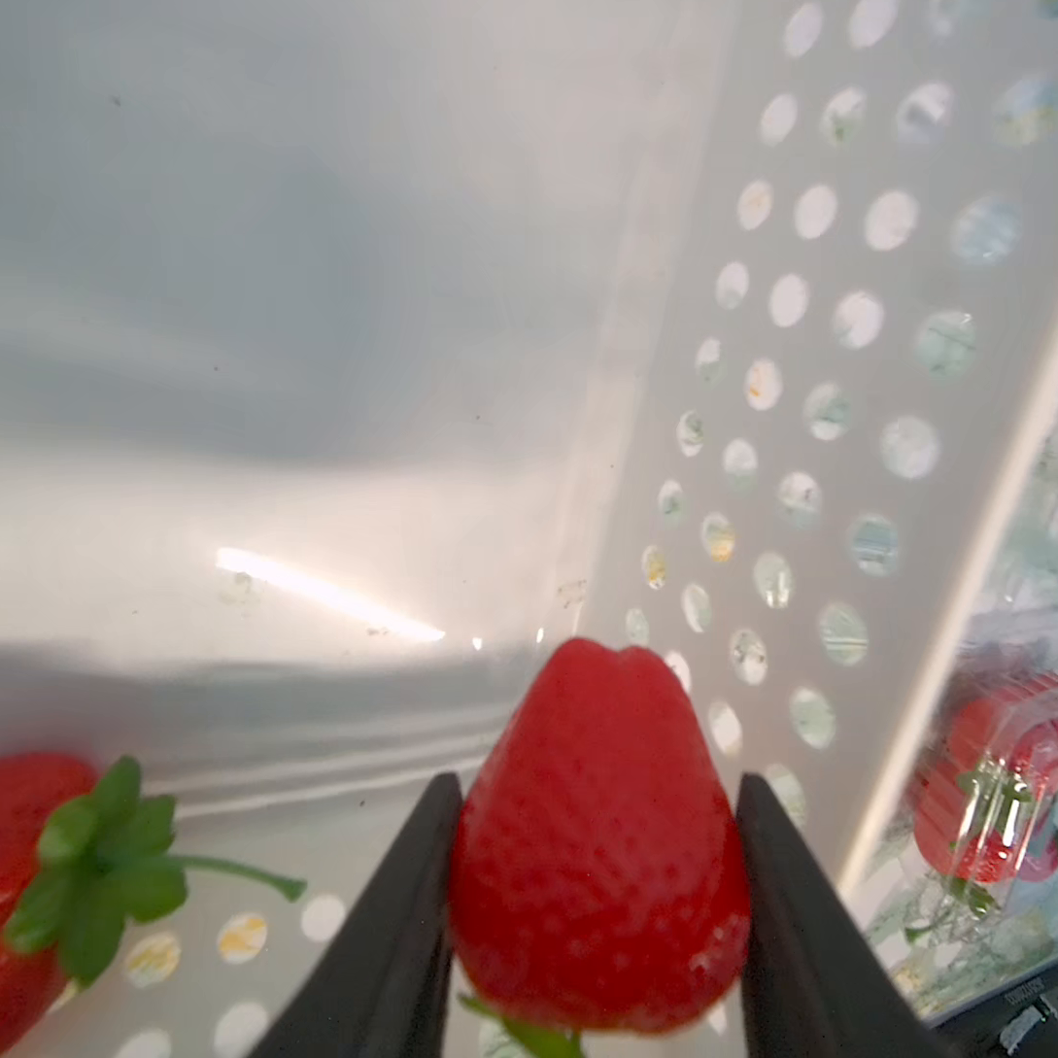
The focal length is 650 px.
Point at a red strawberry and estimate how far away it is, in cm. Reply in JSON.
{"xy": [597, 850], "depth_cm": 7.5}
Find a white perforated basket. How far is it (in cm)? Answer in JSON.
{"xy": [274, 303], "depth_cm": 11.6}
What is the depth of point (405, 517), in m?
0.140
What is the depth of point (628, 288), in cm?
14.7
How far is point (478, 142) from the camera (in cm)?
12.4
